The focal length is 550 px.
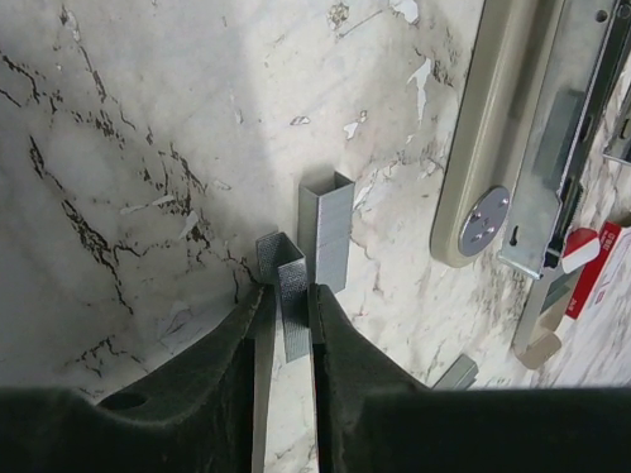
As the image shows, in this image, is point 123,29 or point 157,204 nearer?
point 123,29

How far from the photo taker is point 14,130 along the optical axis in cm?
9.0

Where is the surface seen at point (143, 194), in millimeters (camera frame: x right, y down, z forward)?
(-35, -9, 112)

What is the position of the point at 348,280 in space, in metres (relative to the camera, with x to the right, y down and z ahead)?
(0.010, 0.014, 0.177)

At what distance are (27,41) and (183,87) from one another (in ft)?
0.097

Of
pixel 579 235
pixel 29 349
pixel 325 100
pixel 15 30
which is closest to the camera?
pixel 15 30

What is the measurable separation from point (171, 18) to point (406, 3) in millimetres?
64

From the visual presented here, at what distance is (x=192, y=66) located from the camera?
0.346ft

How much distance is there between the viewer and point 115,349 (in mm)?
127

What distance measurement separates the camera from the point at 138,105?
4.02 inches

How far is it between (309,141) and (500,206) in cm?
9.5

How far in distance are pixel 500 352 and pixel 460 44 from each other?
0.688 ft

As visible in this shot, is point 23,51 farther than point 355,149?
No

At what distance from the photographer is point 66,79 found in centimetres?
9.1

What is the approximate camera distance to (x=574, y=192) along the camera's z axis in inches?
6.85

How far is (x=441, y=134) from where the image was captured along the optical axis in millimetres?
172

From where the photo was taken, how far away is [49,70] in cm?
8.9

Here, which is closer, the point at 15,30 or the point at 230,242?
the point at 15,30

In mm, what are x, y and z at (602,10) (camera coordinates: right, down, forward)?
(77, -60, 145)

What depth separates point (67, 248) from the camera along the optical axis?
0.107 metres

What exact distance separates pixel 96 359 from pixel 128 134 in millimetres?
54

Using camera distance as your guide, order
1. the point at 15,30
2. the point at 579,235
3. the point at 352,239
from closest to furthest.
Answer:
the point at 15,30, the point at 352,239, the point at 579,235
